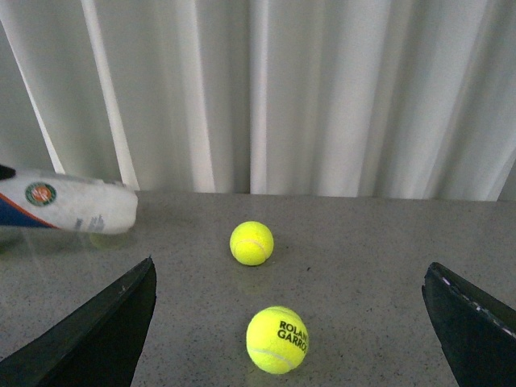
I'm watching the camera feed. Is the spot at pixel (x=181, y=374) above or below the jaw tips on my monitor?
below
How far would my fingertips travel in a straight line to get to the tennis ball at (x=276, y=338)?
approx. 25.6cm
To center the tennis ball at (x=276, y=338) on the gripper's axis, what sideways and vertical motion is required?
right: 1.1cm, down: 21.8cm
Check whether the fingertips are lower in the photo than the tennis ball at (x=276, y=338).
no
